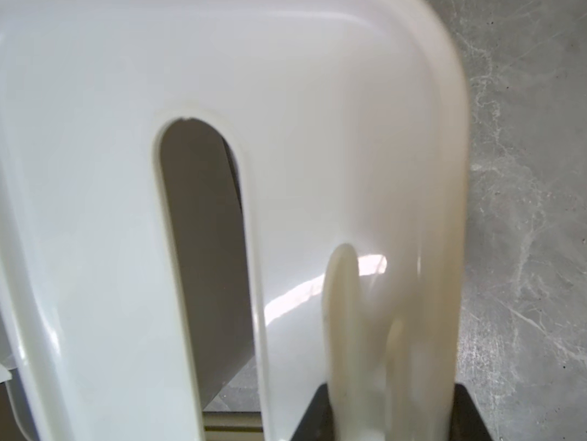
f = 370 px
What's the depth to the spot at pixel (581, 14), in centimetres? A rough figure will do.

The camera is 18 centimetres from the spot at pixel (581, 14).

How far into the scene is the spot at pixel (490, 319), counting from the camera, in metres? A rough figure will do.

0.23 metres, roughly.

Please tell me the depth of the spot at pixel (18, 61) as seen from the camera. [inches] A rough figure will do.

The camera is 4 inches from the spot at pixel (18, 61).

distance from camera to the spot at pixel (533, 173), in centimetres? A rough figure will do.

Maybe 21 centimetres.

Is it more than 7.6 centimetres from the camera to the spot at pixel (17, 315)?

yes

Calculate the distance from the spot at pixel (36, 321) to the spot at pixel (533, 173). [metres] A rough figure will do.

Looks like 0.24 metres.

